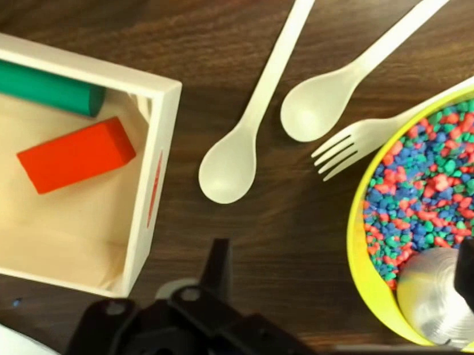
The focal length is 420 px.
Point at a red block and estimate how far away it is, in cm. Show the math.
Pixel: (77, 156)
Endpoints: (27, 175), (127, 138)
Size in the image = sqrt((127 - 27)**2 + (175 - 138)**2) = 107 px
Physical size ~ 6.6 cm
Depth = focal length * physical size / size in the image = 420 * 6.6 / 107 = 25.9 cm
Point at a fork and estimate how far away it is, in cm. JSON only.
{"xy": [369, 134], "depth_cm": 28.9}
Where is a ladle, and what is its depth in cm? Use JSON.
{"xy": [432, 297], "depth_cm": 27.0}
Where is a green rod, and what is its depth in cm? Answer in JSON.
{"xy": [40, 86], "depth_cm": 24.7}
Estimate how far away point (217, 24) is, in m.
0.27
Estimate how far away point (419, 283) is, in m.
0.28
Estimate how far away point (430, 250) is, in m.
0.29
